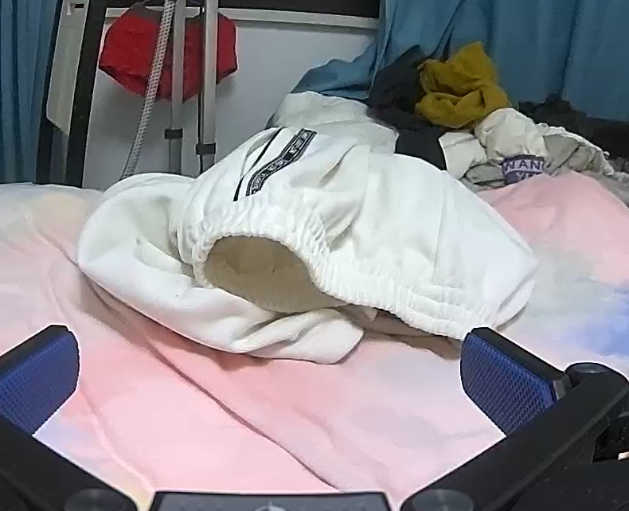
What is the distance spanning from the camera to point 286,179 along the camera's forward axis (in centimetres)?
47.0

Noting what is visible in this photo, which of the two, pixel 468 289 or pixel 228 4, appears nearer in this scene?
pixel 468 289

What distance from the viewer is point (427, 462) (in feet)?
1.287

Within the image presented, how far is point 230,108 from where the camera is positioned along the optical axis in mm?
1840

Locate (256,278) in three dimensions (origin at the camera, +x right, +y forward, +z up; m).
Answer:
(-0.046, 0.478, -0.019)

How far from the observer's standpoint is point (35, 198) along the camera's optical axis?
2.249 feet

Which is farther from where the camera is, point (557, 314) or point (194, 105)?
point (194, 105)

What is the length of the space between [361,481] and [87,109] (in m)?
1.188

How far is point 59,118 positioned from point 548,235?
122.4cm

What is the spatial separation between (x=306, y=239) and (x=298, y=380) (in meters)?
0.110

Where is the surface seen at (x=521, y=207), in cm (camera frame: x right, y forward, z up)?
(28.9, 80.2, 6.2)

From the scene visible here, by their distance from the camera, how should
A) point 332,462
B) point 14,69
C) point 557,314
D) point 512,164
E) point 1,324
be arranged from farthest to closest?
point 14,69
point 512,164
point 557,314
point 1,324
point 332,462

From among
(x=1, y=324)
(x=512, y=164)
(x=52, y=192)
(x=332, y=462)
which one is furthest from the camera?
(x=512, y=164)

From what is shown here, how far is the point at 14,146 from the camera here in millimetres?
1751

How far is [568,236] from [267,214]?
0.451 m

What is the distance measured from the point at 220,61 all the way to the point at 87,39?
517 millimetres

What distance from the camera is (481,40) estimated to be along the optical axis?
5.920 feet

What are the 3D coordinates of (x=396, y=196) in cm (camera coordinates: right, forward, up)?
(7.9, 57.1, 5.6)

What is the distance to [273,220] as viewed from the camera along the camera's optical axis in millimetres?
443

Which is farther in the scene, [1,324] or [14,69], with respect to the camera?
[14,69]

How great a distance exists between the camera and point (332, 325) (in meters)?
0.488

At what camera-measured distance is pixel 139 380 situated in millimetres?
436

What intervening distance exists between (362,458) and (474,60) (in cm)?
141.2
